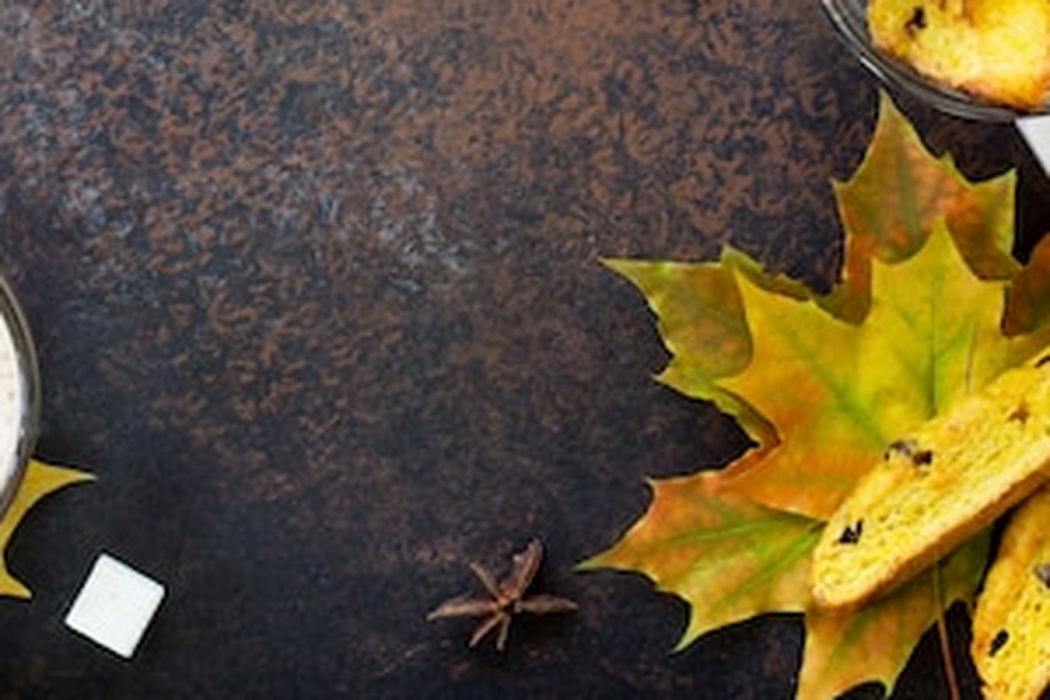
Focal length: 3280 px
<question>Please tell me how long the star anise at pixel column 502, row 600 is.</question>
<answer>0.027 metres.</answer>
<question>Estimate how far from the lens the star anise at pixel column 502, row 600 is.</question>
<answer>0.658 metres.</answer>
